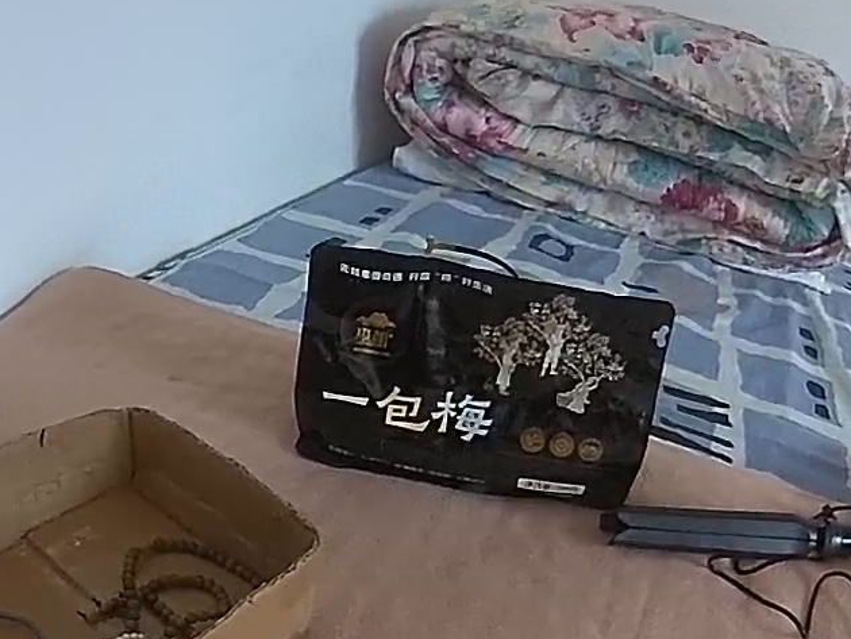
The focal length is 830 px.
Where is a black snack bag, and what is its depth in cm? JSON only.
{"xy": [447, 370], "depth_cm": 53.3}
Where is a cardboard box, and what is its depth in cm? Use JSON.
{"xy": [27, 530], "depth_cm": 47.3}
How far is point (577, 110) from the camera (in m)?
1.09
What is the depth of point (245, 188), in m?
1.00
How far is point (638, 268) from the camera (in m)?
1.02
